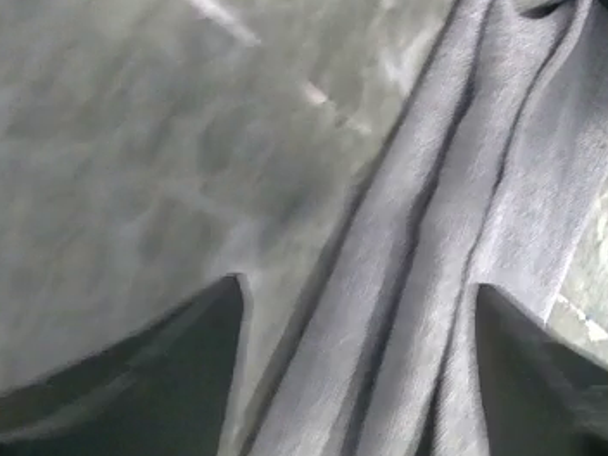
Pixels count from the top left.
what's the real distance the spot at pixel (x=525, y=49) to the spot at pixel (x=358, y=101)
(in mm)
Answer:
I get 51 mm.
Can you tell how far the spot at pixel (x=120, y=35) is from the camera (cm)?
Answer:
That's 13.3 cm.
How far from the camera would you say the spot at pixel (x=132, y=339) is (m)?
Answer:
Roughly 0.109 m.
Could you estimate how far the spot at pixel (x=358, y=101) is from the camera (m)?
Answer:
It's about 0.171 m away.
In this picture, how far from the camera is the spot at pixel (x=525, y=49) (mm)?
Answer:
I'd estimate 181 mm.
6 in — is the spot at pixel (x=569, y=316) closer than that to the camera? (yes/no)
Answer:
No.
